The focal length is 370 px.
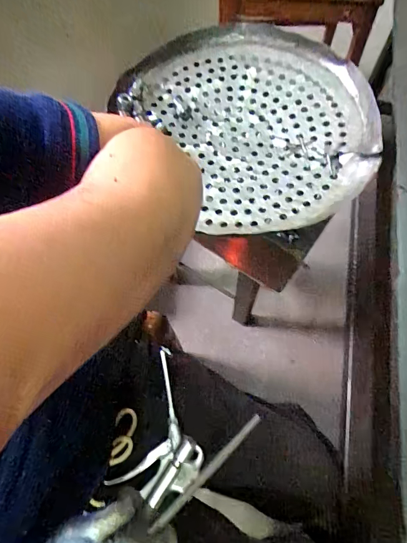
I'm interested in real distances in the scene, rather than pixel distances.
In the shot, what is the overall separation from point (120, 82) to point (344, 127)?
0.34 meters

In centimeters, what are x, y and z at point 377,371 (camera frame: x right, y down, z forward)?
(36.7, 21.0, 78.7)

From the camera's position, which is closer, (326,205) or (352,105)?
(326,205)

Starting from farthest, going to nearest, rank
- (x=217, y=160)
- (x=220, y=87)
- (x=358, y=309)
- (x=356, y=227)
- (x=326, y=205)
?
(x=356, y=227) > (x=358, y=309) > (x=220, y=87) > (x=217, y=160) > (x=326, y=205)

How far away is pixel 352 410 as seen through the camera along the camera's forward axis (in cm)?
78.3

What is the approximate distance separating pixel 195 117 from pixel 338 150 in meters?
0.23

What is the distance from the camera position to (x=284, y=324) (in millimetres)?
1021

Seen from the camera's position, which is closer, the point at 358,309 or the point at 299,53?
the point at 299,53

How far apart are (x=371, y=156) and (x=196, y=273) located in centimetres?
55.2

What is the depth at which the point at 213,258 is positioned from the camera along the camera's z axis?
3.003 feet

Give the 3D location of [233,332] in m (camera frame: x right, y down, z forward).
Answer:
(0.081, 0.165, 1.003)

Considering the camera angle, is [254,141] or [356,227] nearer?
[254,141]

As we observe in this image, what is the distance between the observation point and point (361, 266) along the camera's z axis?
0.91 metres

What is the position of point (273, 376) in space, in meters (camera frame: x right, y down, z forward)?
(0.178, 0.269, 0.958)

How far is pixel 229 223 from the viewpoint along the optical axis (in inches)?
19.86

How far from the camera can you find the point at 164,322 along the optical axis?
0.65m

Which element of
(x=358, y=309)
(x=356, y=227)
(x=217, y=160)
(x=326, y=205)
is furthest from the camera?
(x=356, y=227)

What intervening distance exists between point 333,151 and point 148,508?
0.50 m

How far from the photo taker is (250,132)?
583mm

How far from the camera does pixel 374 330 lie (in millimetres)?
840

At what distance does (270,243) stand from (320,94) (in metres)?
0.27

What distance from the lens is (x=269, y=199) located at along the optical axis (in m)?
0.52

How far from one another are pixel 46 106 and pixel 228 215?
33.0 cm
